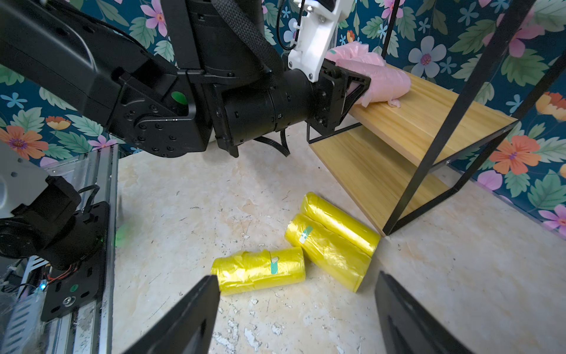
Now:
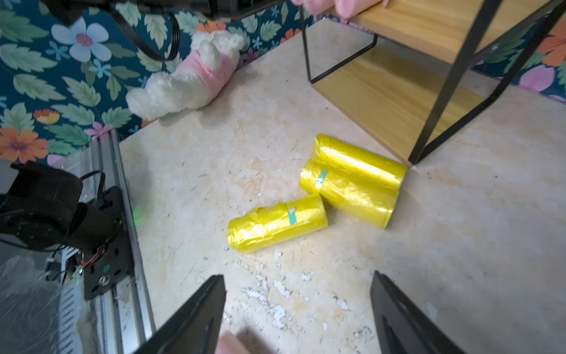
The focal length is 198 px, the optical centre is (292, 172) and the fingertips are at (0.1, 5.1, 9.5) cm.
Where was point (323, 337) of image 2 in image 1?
out of view
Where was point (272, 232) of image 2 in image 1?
[253, 278]
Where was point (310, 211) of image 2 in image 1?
[291, 264]
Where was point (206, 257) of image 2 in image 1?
[181, 293]
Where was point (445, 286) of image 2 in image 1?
out of view
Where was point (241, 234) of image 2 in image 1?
[223, 276]
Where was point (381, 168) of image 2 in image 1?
[358, 234]
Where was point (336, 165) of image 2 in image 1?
[320, 224]
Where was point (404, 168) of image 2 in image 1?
[378, 237]
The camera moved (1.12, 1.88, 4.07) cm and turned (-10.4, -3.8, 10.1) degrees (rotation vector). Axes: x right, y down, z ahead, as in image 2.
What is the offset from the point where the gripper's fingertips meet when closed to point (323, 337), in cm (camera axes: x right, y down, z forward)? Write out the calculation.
Match in image 1: out of view, so can't triangulate
Depth by eye ≈ 23.5 cm
Right of the camera ≈ 3.7 cm
Down from the camera ≈ 18.3 cm
Offset = (right, down, depth) - fingertips = (3.7, 18.3, 23.5) - (0.1, 5.1, 9.5) = (3.6, 13.2, 14.0) cm
Between the fingers? no
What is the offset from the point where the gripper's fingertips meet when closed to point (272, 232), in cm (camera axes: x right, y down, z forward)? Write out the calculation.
Match in image 1: (253, 278)
Lens distortion: small, but non-square pixels can throw off triangulation
Depth by eye ≈ 26.8 cm
Right of the camera ≈ -2.6 cm
Down from the camera ≈ 7.6 cm
Offset = (right, down, depth) - fingertips = (-2.6, 7.6, 26.8) - (0.1, 5.1, 9.5) = (-2.7, 2.5, 17.3) cm
Between the fingers? no
